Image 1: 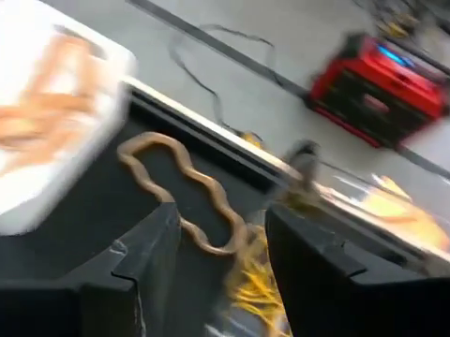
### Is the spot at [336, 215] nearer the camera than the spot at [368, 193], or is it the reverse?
The spot at [368, 193], I think.

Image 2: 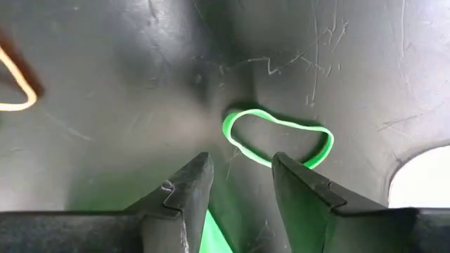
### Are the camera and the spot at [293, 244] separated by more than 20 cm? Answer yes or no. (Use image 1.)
no

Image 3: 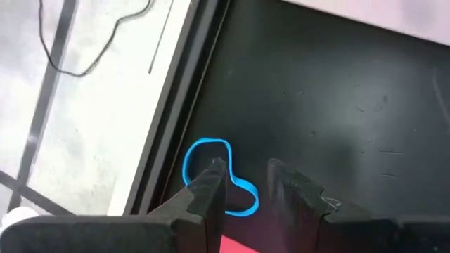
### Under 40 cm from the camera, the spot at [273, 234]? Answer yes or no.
yes

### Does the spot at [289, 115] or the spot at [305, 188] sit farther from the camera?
That's the spot at [289, 115].

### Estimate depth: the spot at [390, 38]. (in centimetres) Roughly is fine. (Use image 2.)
It's about 12 cm away.

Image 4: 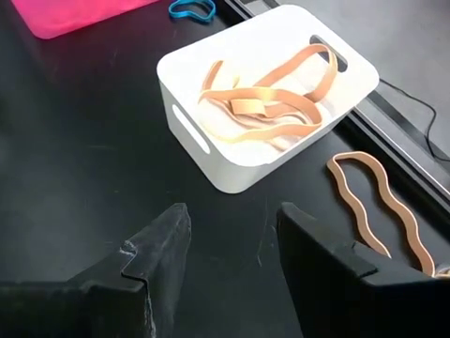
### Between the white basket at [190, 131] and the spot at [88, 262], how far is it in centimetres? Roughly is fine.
Just about 15 cm.

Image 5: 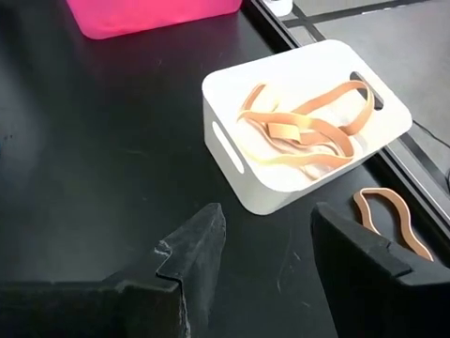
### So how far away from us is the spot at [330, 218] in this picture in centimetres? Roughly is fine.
Around 9 cm.

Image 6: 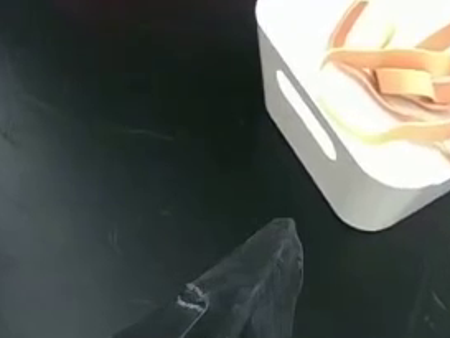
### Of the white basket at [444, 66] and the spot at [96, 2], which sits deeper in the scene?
the spot at [96, 2]

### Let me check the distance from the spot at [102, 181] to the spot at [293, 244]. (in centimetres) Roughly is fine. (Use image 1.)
Just about 26 cm.

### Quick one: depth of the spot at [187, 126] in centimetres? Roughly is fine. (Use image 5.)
Close to 36 cm.

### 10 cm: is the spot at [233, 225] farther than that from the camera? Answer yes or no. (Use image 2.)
yes

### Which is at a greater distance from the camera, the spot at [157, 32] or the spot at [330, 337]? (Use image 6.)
I think the spot at [157, 32].

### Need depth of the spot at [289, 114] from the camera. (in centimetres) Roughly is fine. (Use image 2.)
It's roughly 14 cm from the lens.

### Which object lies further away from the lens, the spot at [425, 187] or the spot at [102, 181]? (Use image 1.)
It's the spot at [425, 187].

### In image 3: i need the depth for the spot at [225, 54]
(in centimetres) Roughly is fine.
Approximately 17 cm.

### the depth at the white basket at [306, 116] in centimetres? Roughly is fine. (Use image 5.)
35 cm.

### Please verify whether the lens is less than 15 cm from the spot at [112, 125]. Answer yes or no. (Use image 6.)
no

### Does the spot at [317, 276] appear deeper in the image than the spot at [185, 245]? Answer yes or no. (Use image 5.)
yes

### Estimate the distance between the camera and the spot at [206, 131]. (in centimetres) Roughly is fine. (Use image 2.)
Looks like 14 cm.

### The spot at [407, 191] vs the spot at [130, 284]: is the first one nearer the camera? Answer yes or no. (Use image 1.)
no

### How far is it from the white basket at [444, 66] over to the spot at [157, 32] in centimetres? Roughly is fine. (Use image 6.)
They're about 20 cm apart.

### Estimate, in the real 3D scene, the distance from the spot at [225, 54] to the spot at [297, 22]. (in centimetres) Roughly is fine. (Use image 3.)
About 6 cm, straight-line.

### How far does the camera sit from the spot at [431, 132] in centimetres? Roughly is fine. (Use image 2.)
Approximately 15 cm.

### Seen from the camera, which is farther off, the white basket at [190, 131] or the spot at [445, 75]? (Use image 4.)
The spot at [445, 75] lies farther out.

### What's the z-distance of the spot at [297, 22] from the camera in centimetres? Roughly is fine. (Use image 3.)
Looks like 16 cm.

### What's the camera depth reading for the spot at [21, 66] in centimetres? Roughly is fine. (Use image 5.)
It's 37 cm away.

